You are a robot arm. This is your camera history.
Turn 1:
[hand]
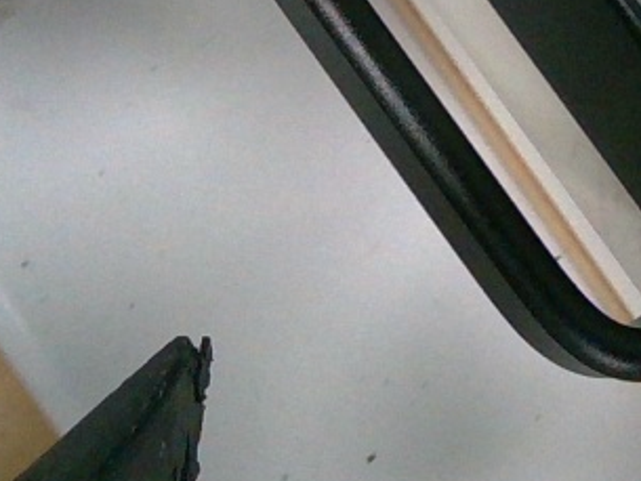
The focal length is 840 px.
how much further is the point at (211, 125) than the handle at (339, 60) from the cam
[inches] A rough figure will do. 7
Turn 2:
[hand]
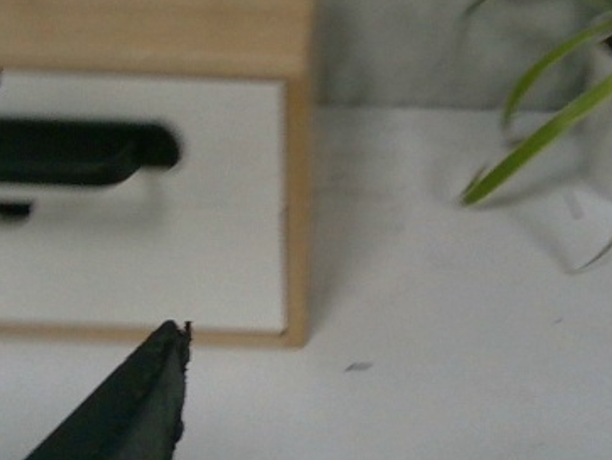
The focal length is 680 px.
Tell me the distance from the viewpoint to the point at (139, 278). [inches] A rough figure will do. 17
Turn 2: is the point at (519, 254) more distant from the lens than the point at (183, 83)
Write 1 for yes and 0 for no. 1
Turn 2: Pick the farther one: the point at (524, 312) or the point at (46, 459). point at (524, 312)
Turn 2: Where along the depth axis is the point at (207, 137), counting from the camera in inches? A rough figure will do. 14
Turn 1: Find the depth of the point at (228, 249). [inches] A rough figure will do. 11
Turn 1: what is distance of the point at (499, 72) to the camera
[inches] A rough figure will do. 5
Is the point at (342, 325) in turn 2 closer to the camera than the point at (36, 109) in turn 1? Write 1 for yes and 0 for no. 0
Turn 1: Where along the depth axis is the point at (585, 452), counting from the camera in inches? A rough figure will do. 11
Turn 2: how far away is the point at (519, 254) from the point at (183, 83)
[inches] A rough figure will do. 13
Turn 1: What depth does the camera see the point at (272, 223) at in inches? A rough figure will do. 11
